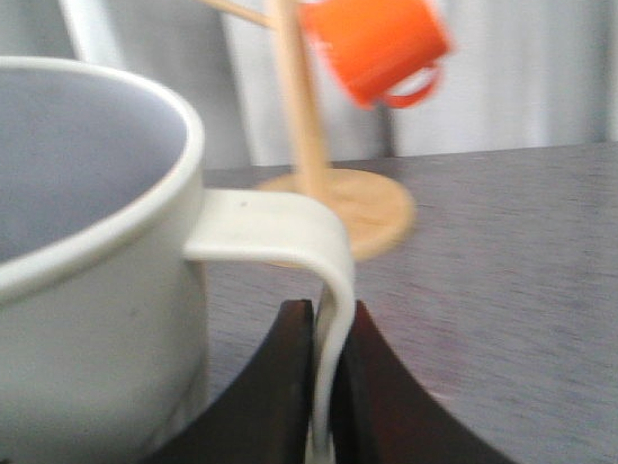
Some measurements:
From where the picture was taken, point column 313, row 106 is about 36.5 cm away.
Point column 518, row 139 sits 47.8 cm from the camera.
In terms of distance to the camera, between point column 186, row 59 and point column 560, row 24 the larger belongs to point column 186, row 59.
